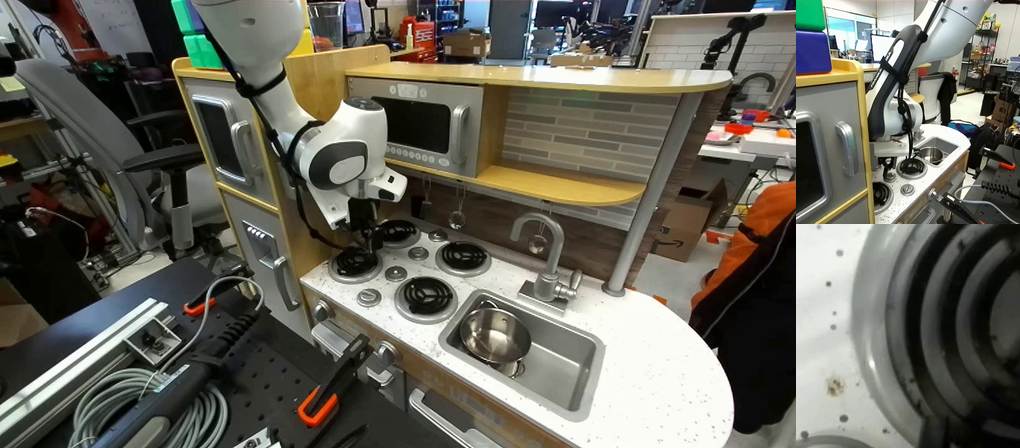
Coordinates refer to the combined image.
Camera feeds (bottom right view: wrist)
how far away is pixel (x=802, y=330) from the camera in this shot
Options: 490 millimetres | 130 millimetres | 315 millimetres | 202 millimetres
202 millimetres
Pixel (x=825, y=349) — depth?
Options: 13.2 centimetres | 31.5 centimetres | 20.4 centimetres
20.4 centimetres
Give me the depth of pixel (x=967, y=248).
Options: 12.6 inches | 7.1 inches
7.1 inches
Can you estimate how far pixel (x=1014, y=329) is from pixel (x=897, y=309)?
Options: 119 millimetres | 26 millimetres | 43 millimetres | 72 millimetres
43 millimetres
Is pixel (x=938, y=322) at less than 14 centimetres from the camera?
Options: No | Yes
No
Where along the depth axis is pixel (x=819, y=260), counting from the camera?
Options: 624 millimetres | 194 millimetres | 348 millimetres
194 millimetres
